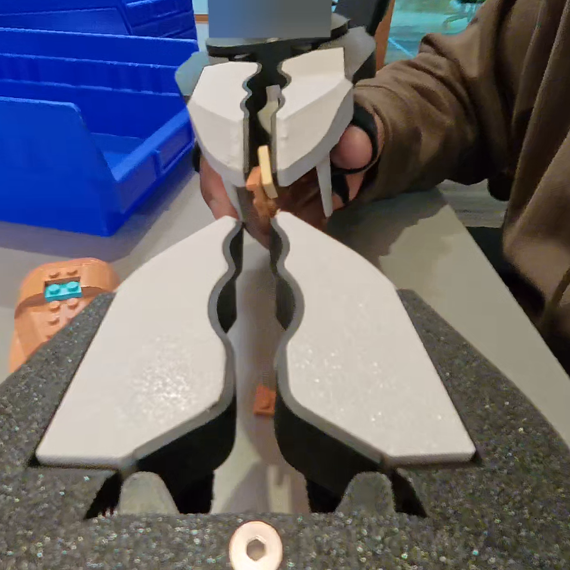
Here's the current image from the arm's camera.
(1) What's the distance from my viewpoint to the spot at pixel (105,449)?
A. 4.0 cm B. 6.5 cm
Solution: B. 6.5 cm
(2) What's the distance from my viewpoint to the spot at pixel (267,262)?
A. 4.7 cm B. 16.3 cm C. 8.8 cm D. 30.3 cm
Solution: D. 30.3 cm
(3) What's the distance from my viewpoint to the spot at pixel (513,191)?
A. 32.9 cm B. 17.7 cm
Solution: A. 32.9 cm
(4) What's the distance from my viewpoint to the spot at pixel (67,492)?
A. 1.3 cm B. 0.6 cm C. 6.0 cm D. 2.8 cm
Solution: C. 6.0 cm
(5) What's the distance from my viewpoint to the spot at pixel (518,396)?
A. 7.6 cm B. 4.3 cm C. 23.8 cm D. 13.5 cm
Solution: A. 7.6 cm
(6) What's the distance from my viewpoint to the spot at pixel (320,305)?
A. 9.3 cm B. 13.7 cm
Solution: A. 9.3 cm
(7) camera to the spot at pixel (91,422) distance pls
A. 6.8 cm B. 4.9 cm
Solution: A. 6.8 cm
